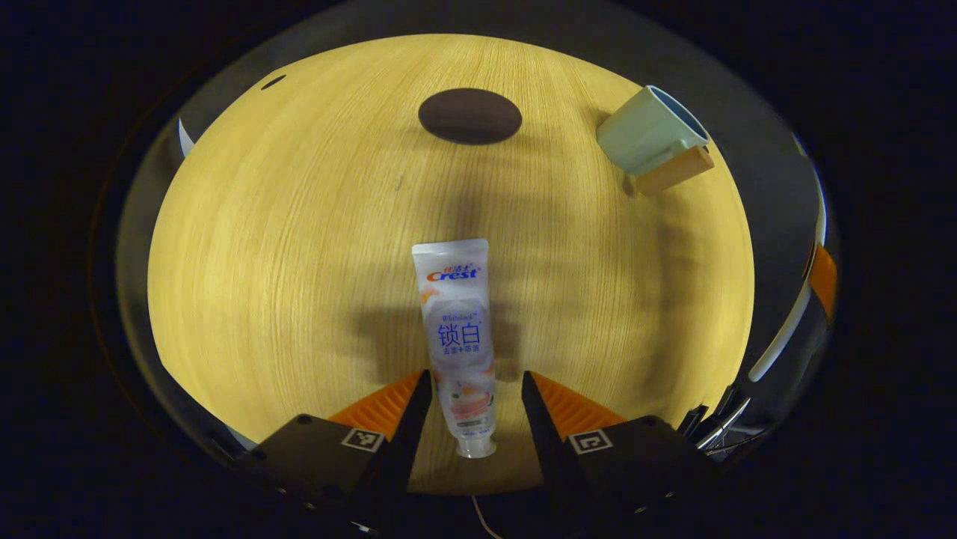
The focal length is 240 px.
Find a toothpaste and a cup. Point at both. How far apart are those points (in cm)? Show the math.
Toothpaste: at (466, 360), depth ≈ 11.9 cm
Cup: at (653, 135), depth ≈ 11.5 cm
Difference across the image ≈ 22.2 cm
Depth difference = 11.9 - 11.5 = 0.4 cm
Total distance = √(difference across the image² + depth difference²) = √(22.2² + 0.4²) = 22.2 cm
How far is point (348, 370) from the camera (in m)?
0.125
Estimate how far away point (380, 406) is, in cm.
8.9
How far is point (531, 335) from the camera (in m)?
0.144
